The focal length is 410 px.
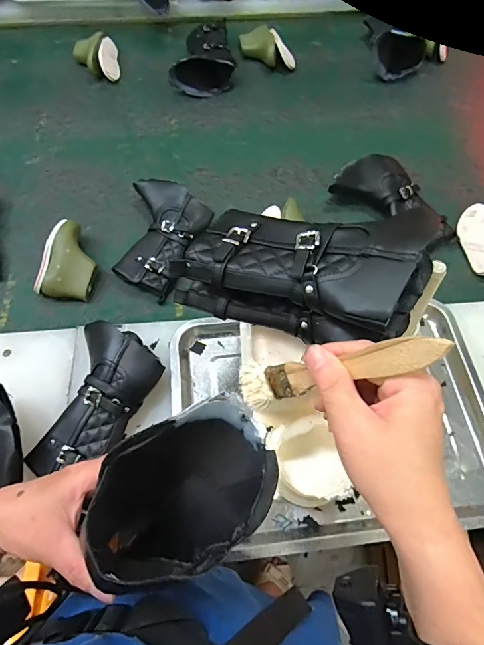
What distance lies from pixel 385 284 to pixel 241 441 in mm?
154

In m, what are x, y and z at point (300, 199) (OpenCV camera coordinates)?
(0.105, -0.223, 0.740)

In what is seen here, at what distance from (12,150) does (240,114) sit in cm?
46.4

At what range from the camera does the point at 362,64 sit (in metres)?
0.94

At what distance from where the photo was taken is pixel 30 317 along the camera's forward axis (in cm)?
62.8

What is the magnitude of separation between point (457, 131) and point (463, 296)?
1.347 feet

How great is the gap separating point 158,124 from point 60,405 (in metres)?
0.61

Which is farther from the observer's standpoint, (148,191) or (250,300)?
(148,191)

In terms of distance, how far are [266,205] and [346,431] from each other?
57.7cm

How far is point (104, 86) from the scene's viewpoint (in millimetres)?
883

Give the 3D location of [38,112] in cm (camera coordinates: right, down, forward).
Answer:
(-42.2, -43.7, 85.0)

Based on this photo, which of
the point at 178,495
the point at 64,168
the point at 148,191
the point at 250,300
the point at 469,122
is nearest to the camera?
the point at 178,495

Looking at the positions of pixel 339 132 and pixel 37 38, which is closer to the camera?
pixel 339 132

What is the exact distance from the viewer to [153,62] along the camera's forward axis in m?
0.94

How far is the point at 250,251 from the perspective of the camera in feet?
1.14

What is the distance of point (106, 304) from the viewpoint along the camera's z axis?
64.7 cm

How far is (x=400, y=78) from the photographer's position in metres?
0.93

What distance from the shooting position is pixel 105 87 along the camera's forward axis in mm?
881

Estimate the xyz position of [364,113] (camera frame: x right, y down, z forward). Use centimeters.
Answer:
(26.0, -44.3, 86.7)

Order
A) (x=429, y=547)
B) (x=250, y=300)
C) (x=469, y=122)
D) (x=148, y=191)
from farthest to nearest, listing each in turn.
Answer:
(x=469, y=122) > (x=148, y=191) > (x=250, y=300) > (x=429, y=547)

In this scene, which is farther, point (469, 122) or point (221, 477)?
point (469, 122)

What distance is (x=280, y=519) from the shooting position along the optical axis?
464 millimetres

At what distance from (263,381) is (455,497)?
347 mm
